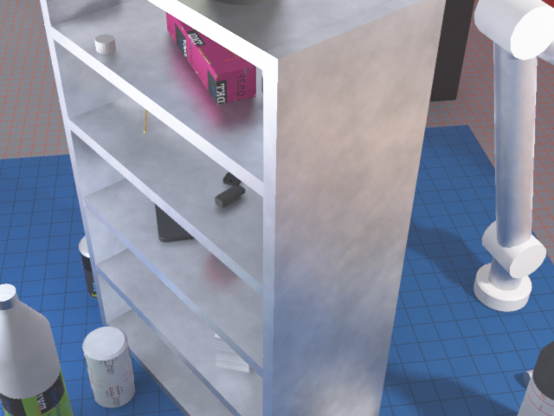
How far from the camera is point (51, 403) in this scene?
105.9cm

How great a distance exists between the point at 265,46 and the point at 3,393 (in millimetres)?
649

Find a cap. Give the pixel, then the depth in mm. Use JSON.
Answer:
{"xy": [105, 44], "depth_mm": 905}

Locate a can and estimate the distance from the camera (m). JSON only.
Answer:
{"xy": [109, 367], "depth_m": 1.136}

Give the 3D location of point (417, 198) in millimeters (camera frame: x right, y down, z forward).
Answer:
(295, -21, 1617)

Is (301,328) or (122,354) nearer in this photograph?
(301,328)

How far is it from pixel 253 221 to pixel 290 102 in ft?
0.835

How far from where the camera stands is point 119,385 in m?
1.169

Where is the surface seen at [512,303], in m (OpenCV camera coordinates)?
(0.414, 0.168, 1.354)

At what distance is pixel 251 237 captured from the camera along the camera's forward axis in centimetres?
87.2

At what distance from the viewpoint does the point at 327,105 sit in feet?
2.299

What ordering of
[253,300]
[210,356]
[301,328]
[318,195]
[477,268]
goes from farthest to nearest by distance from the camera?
[477,268], [210,356], [253,300], [301,328], [318,195]

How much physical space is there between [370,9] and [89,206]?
1.944 feet

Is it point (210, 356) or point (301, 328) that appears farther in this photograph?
point (210, 356)

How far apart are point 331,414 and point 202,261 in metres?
0.273

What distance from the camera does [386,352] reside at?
1065mm

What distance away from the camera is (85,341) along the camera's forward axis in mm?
1149

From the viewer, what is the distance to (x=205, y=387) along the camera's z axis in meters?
1.213

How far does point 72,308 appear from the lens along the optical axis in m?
1.364
